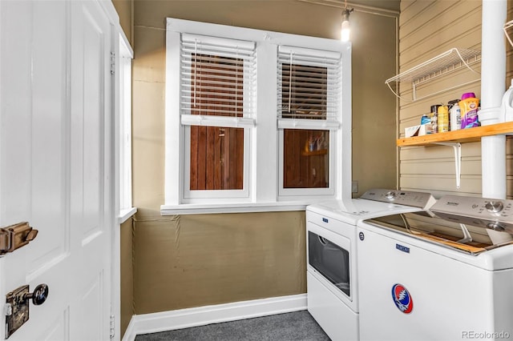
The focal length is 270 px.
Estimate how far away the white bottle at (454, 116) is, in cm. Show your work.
Edge pixels: (453, 100), (455, 130)
Real size: about 20.6 cm
Apparent size = sqrt((455 - 453)^2 + (130 - 100)^2) = 30 px
Depth = focal length * real size / apparent size = 270 * 20.6 / 30 = 185.4 cm
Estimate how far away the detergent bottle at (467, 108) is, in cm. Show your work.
Edge pixels: (468, 92), (471, 127)
Real size: about 22.6 cm
Apparent size = sqrt((471 - 468)^2 + (127 - 92)^2) = 35 px
Depth = focal length * real size / apparent size = 270 * 22.6 / 35 = 174.3 cm
